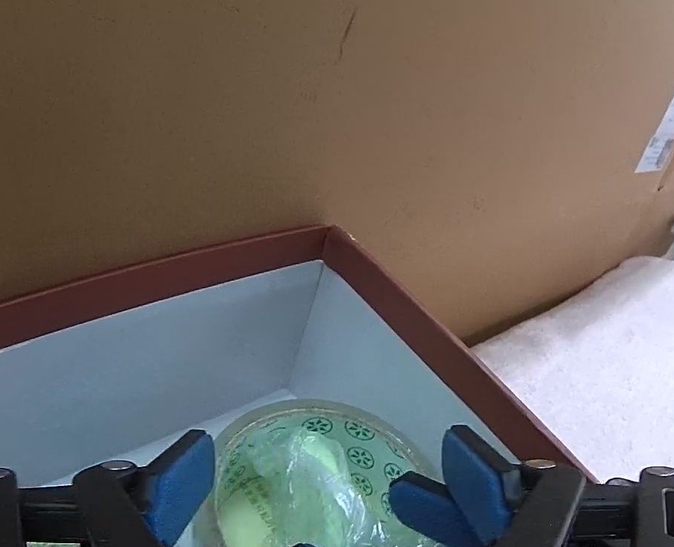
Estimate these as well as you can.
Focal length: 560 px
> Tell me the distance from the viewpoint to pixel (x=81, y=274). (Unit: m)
Pixel (x=81, y=274) sits 0.178m from the camera.
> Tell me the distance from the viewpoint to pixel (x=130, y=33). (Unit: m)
Pixel (x=130, y=33) sits 0.138m from the camera.
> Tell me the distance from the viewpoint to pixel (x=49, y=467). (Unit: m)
Pixel (x=49, y=467) sits 0.203m from the camera.
